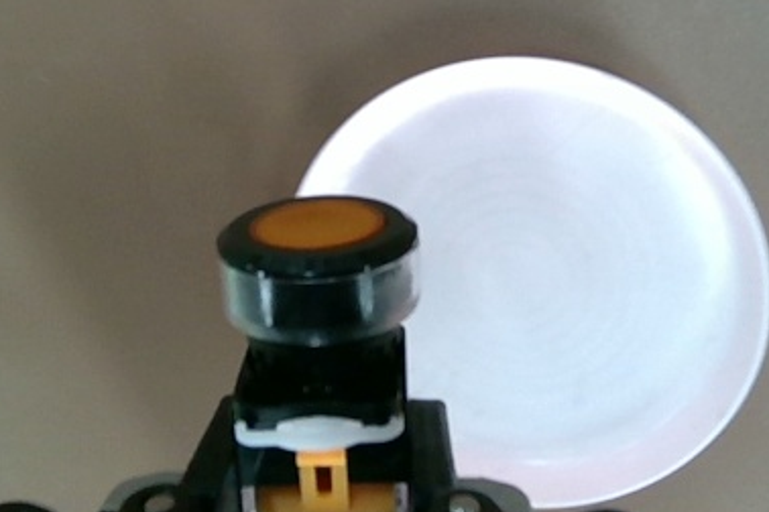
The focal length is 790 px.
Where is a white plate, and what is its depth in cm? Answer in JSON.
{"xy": [590, 322], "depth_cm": 31.4}
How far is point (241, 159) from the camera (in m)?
0.336
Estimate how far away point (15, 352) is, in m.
0.389
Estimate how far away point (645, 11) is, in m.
0.285
